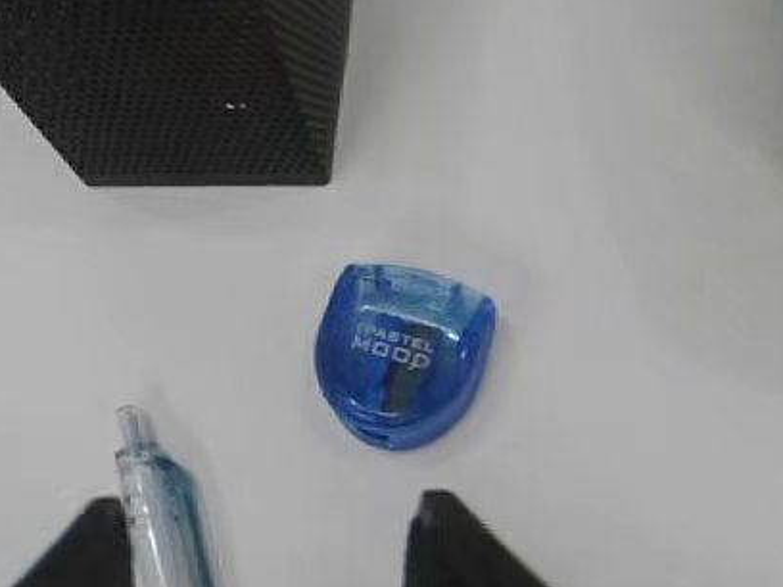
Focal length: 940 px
> What's the z-distance of the blue-capped pen from the camera?
Looks like 21.3 cm.
> width of the blue pencil sharpener?
About 3.8 cm.
> Compute the norm of the vector from the pen holder located at [154, 16] to the blue pencil sharpener located at [405, 355].
Just about 8.9 cm.
